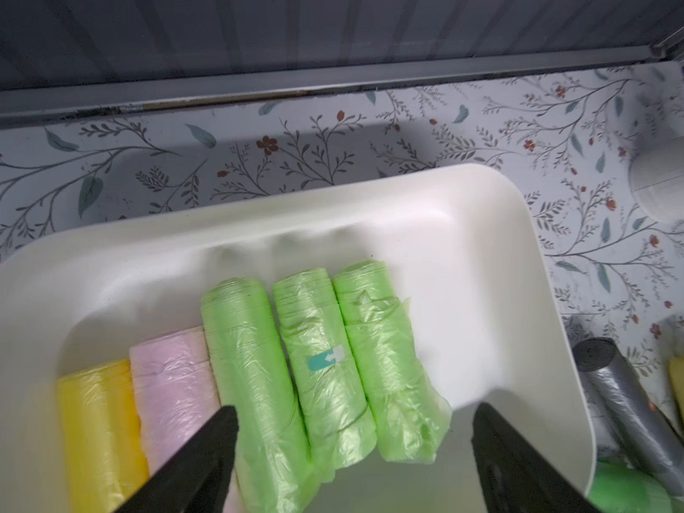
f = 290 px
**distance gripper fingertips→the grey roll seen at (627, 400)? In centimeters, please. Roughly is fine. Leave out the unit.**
33

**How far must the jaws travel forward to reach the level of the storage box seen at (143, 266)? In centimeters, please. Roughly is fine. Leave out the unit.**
14

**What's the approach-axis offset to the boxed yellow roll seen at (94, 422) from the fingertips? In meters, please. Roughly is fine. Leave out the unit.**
0.05

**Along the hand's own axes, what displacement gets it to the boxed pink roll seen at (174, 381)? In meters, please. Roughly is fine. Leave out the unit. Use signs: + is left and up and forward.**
0.12, -0.06, 0.07

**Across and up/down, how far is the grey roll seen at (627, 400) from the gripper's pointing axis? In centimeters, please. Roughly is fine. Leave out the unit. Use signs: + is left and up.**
-26, -15

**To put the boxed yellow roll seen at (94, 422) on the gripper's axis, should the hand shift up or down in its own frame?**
down

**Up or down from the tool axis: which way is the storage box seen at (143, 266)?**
down

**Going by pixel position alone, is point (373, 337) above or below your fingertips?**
above

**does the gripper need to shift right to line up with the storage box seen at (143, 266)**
nope

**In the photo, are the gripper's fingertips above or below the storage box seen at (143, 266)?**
below

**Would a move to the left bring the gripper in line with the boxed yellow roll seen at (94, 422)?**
yep

